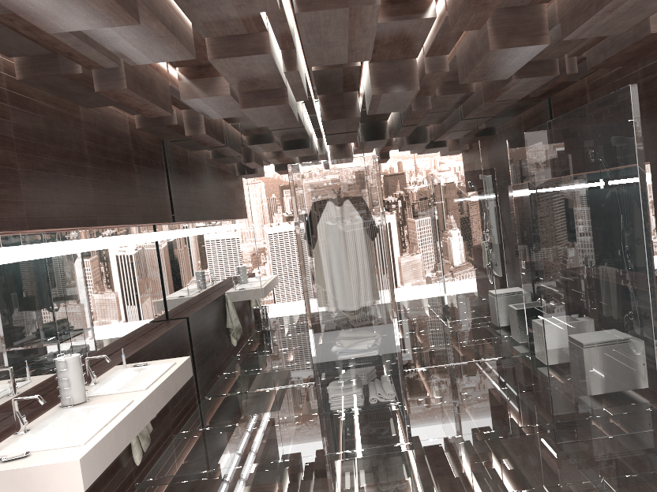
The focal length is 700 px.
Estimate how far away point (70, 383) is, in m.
3.565
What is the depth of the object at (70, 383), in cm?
363.2
